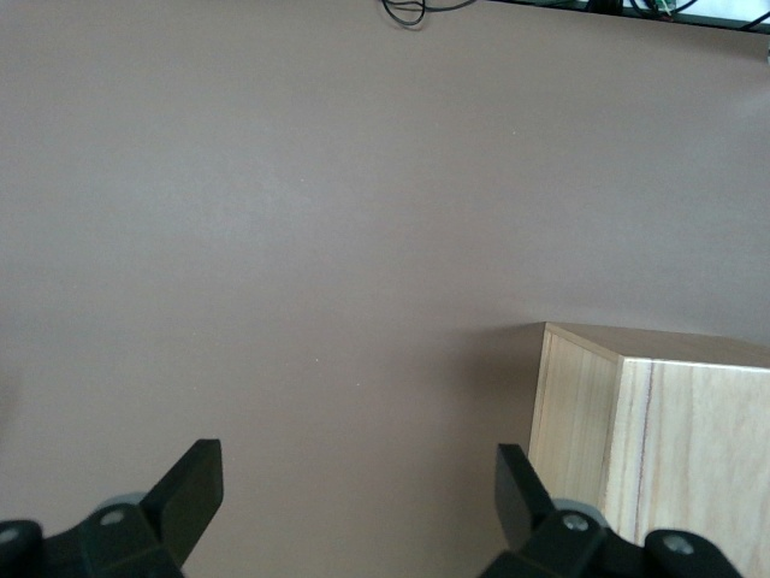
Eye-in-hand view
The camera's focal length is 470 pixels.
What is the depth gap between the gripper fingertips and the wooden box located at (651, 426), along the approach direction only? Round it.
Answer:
0.27 m.
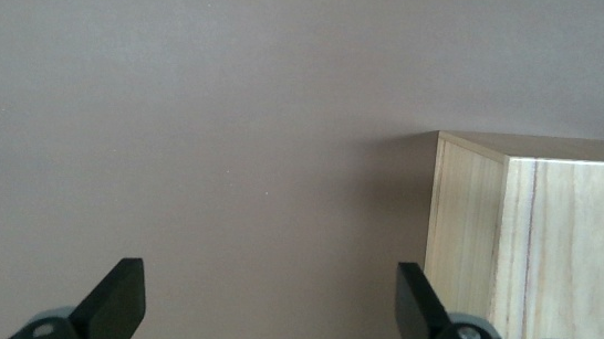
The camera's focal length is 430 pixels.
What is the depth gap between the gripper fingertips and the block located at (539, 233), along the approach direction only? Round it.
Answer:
0.26 m.
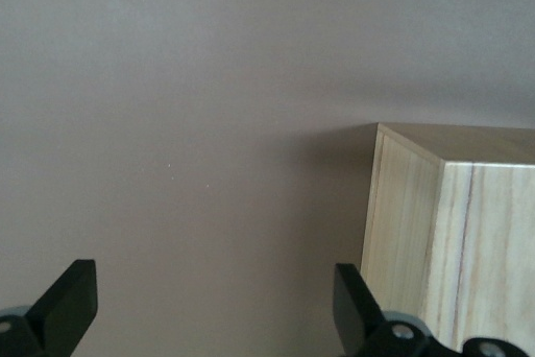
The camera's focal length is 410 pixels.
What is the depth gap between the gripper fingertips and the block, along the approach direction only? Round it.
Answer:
0.24 m.
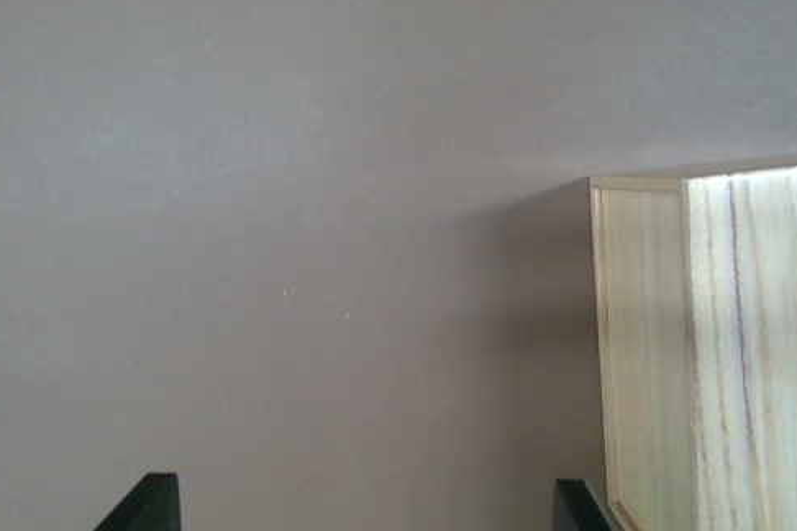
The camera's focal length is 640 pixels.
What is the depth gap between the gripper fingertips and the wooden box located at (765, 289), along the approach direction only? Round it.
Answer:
0.26 m.
